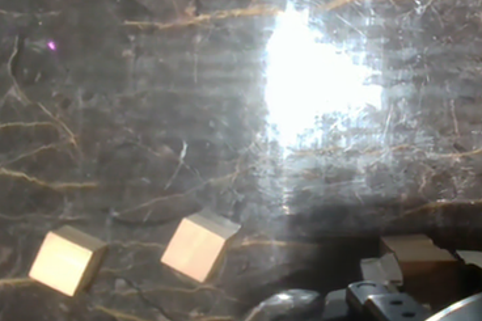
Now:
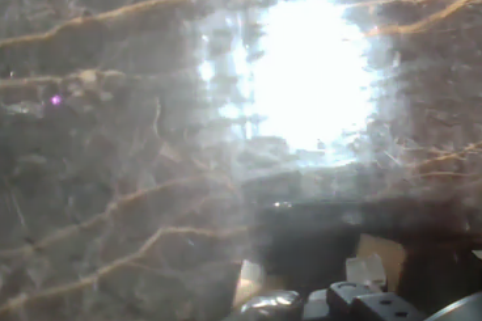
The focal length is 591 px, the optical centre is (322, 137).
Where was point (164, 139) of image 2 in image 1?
[15, 79]
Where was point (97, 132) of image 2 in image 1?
out of view
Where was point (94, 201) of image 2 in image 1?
out of view
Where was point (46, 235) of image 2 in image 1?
out of view
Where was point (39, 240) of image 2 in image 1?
out of view
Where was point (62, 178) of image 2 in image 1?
out of view
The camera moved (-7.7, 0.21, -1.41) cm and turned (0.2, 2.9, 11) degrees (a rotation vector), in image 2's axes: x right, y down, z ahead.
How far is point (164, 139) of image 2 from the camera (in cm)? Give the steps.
Match in image 1: (15, 79)
Lens distortion: small
Without the rotation = (15, 79) rotated by (-0.2, -2.9, -11) degrees = (-29, 144)
Disparity in x = -29 - 164 = -193 px
Pixels from centre = -29 - 322 = -351 px
Depth = (focal length * move right - pixels from centre * move ahead) / disparity = (591 * (-7.7) - (-351) * (-1.41)) / (-193) = (-4550.7 - 494.91) / (-193) = -5045.61 / (-193) = 26.1 cm
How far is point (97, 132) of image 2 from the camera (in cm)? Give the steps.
Match in image 1: out of view, so can't triangulate
Estimated depth ~ 26.4 cm
